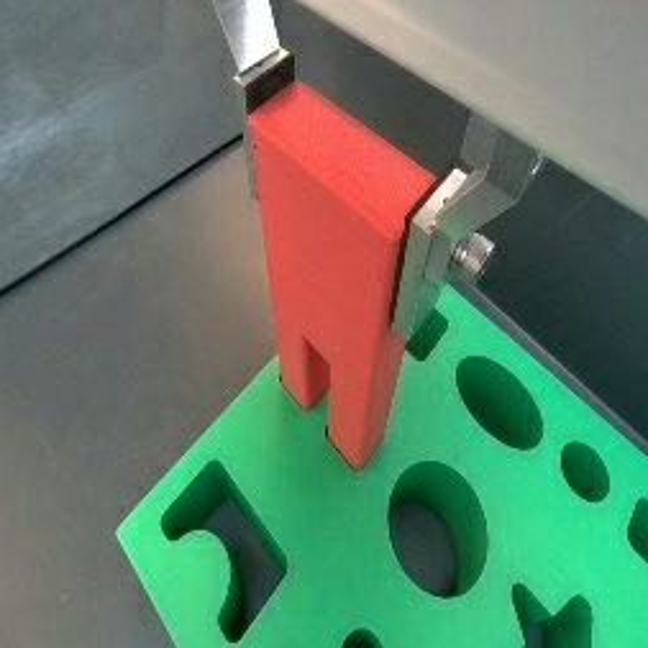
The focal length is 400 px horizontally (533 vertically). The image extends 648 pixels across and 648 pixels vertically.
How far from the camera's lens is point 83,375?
287mm

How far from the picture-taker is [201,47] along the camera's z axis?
39.2 cm

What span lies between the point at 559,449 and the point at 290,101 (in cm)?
20.8

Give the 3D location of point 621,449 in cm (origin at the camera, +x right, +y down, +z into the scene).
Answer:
(17.1, 5.4, 23.2)

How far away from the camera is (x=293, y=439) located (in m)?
0.224

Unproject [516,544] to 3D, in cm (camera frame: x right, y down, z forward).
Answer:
(9.8, 8.5, 20.6)

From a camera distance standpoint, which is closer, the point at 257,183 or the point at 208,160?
the point at 257,183

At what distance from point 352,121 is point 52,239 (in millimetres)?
307

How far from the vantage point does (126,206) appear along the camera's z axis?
0.352m

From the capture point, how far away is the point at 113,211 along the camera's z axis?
34.6 cm

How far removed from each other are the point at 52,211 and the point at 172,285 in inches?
4.36

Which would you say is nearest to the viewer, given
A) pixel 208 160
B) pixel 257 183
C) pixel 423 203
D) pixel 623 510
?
pixel 423 203

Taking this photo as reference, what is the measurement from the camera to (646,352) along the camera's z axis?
0.880ft

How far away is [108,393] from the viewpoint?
0.927 feet

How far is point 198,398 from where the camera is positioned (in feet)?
0.935

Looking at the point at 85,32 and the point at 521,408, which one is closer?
the point at 521,408

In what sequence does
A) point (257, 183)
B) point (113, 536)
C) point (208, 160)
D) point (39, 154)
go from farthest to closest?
1. point (208, 160)
2. point (39, 154)
3. point (113, 536)
4. point (257, 183)

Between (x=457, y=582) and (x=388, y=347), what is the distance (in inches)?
5.99

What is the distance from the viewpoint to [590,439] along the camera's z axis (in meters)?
0.234

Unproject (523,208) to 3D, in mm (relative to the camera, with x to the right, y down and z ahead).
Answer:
(149, -65, 300)

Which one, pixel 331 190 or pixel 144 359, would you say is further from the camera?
pixel 144 359

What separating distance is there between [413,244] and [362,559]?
0.138 metres

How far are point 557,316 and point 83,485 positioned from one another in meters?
0.346
